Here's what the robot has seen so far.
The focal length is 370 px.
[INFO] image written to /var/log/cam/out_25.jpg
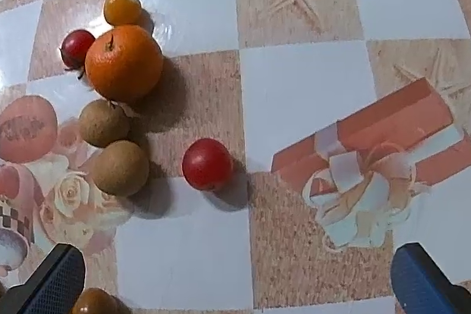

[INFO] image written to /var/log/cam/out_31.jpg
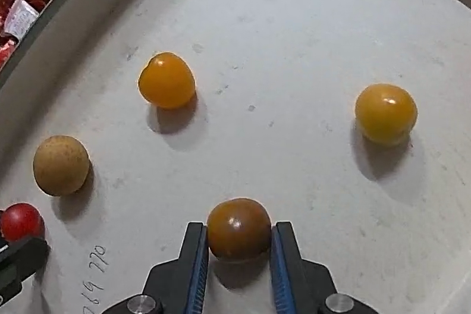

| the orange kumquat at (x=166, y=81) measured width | 2.2 cm |
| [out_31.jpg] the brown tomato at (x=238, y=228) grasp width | 2.1 cm |
